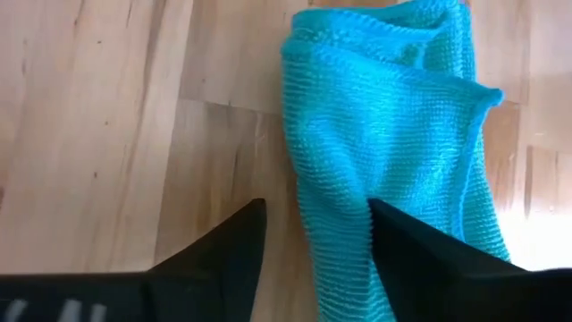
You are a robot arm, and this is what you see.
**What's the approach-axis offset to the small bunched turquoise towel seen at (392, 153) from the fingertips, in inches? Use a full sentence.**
The fingertips would come level with the small bunched turquoise towel seen at (392, 153) after a forward move of 0.4 in.

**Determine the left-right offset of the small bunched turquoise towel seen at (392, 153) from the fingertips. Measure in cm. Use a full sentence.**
Lining my fingers up with the small bunched turquoise towel seen at (392, 153) takes a sideways move of 2.9 cm right.

